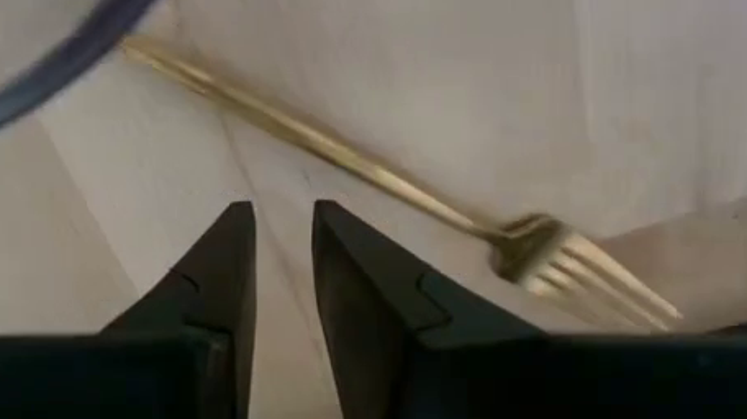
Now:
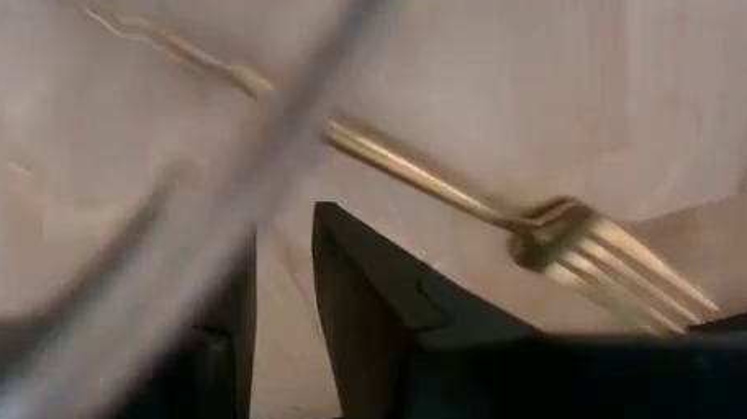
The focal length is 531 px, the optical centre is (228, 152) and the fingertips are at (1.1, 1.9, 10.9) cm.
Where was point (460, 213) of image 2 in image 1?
[443, 225]
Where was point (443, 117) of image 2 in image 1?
[424, 136]
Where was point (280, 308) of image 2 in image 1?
[277, 317]
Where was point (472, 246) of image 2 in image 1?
[456, 257]
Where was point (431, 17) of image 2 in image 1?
[408, 46]
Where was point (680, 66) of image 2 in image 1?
[632, 94]
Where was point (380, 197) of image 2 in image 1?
[370, 208]
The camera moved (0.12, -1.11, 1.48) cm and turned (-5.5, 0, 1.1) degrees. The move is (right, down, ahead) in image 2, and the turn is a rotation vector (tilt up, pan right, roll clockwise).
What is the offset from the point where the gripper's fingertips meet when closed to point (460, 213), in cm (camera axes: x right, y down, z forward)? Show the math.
In image 1: (443, 225)
Lens distortion: small
With the camera's turn undone = (443, 225) rotated by (5.5, 0, -1.1) degrees = (442, 169)
Disparity in y = 169 - 213 = -44 px
Pixels from centre = 169 - 152 = 17 px
Depth = (focal length · move down - pixels from centre · move ahead) / disparity = (531 · (-1.11) - 17 · 1.48) / (-44) = (-589.41 - 25.16) / (-44) = -614.57 / (-44) = 14.0 cm
Right of the camera = (x - centre x) · depth / focal length = (460 - 228) · 14.0 / 531 = 6.1 cm
Down from the camera = (y - centre y) · depth / focal length = (213 - 152) · 14.0 / 531 = 1.6 cm
From the fingertips = (right, down, depth) - fingertips = (6.1, 1.6, 14.0) - (1.1, 1.9, 10.9) = (5.0, -0.3, 3.1) cm
Between the fingers? no
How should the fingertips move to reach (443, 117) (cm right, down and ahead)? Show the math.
In image 1: (424, 136)
Lens distortion: small
With the camera's turn undone = (424, 136) rotated by (5.5, 0, -1.1) degrees = (425, 81)
Disparity in y = 81 - 117 = -36 px
Pixels from centre = 81 - 152 = -71 px
Depth = (focal length · move down - pixels from centre · move ahead) / disparity = (531 · (-1.11) - (-71) · 1.48) / (-36) = (-589.41 - (-105.08)) / (-36) = -484.33 / (-36) = 13.5 cm
Right of the camera = (x - centre x) · depth / focal length = (443 - 228) · 13.5 / 531 = 5.5 cm
Down from the camera = (y - centre y) · depth / focal length = (117 - 152) · 13.5 / 531 = -0.9 cm
From the fingertips = (right, down, depth) - fingertips = (5.5, -0.9, 13.5) - (1.1, 1.9, 10.9) = (4.4, -2.8, 2.6) cm
Between the fingers? no
